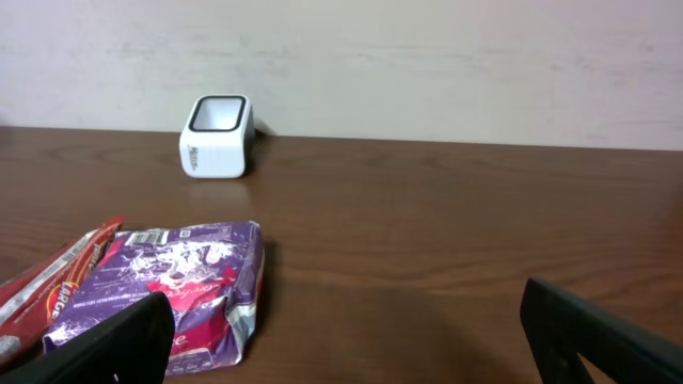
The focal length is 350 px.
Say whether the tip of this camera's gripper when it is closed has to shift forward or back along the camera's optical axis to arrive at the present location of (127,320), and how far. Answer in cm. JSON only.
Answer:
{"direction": "back", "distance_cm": 1.8}

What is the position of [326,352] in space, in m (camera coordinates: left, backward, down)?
(0.009, -0.260, 0.122)

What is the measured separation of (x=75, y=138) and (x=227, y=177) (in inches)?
13.43

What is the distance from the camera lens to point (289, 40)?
0.532 metres

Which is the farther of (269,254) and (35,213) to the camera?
(35,213)

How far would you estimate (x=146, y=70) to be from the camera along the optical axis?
1.891ft

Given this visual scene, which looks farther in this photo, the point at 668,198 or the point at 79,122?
the point at 79,122

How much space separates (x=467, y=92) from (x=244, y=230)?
42.4cm

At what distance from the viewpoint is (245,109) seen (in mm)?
497

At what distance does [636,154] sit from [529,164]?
0.196 m

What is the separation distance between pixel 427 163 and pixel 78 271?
1.440 feet

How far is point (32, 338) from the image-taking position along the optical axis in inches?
10.13

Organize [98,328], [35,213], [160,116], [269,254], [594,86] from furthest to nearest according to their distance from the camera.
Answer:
[160,116]
[594,86]
[35,213]
[269,254]
[98,328]

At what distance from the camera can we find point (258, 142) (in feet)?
1.931

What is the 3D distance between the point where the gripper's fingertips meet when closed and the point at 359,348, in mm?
189

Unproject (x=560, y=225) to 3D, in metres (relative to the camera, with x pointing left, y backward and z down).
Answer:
(-0.253, -0.391, 0.040)

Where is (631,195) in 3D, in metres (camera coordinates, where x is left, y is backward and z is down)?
(-0.380, -0.445, 0.007)

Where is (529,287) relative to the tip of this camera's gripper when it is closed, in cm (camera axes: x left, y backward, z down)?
(-5.2, 0.2, -0.9)

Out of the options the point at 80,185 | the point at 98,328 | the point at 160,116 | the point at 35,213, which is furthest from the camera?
the point at 160,116

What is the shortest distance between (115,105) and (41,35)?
0.474ft

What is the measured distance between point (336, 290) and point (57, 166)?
48.6 centimetres

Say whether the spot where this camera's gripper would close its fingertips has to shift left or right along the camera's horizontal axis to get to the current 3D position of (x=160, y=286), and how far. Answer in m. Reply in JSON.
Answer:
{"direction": "left", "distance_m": 0.120}

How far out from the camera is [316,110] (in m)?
0.585

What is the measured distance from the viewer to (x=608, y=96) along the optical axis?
529 mm

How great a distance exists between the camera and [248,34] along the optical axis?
53.3cm

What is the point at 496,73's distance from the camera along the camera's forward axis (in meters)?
0.527

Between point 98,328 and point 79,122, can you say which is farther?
point 79,122
